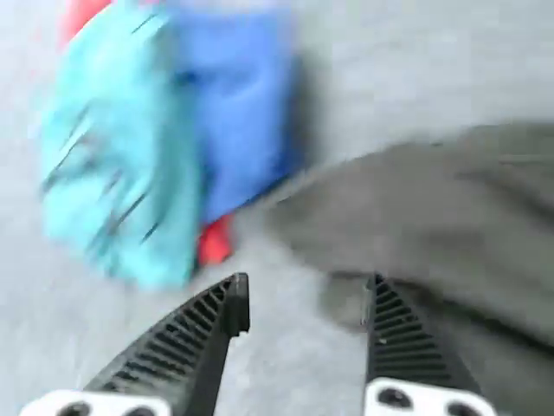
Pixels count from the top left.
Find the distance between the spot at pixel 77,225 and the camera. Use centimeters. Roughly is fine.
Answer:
27
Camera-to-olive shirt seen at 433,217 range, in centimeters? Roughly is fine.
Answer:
26
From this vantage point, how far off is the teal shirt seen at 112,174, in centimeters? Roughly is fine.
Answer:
27
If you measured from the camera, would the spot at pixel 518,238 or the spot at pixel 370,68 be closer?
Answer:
spot at pixel 518,238
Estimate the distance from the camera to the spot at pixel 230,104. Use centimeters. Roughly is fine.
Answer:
27
